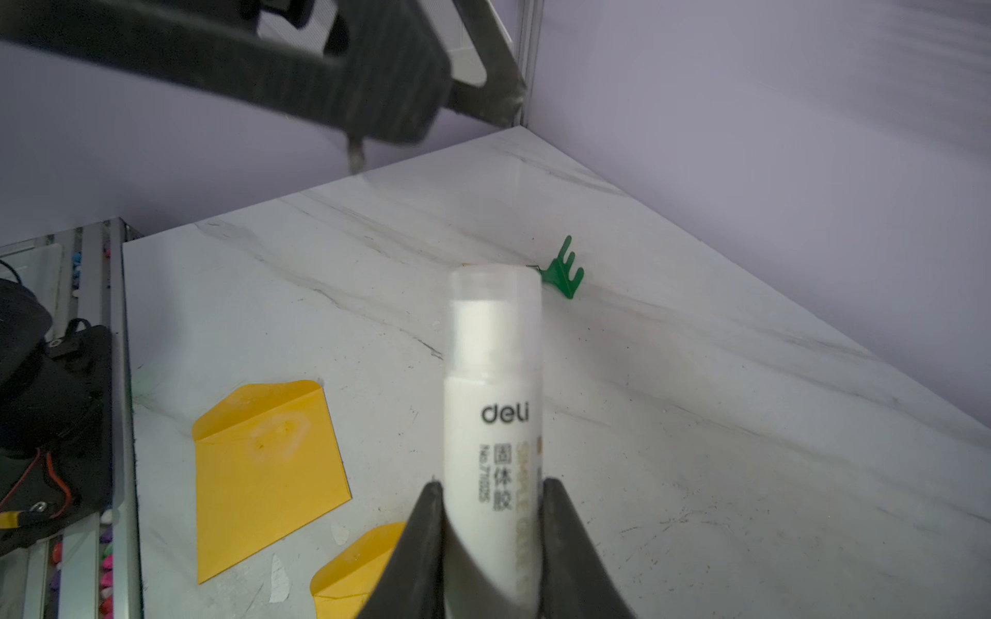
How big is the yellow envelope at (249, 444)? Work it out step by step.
Real size ≈ 12.5 cm
Edge pixels: (235, 391), (275, 541)
Apparent size = sqrt((275 - 235)^2 + (541 - 391)^2) = 155 px
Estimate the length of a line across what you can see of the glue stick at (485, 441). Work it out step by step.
Real size ≈ 2.3 cm
Edge pixels: (444, 441), (541, 441)
Apparent size = 541 - 444 = 97 px
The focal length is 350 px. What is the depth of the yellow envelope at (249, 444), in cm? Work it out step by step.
Distance = focal length * real size / apparent size = 350 * 12.5 / 155 = 28.2 cm
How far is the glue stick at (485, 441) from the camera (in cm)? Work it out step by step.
Distance = focal length * real size / apparent size = 350 * 2.3 / 97 = 8.3 cm
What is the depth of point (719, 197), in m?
0.523
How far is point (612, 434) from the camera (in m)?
0.341
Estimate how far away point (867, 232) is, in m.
0.405
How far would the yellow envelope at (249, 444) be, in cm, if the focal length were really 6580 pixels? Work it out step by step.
Distance = focal length * real size / apparent size = 6580 * 12.5 / 155 = 530.6 cm
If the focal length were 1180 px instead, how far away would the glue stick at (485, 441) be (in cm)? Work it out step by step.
Distance = focal length * real size / apparent size = 1180 * 2.3 / 97 = 28.0 cm
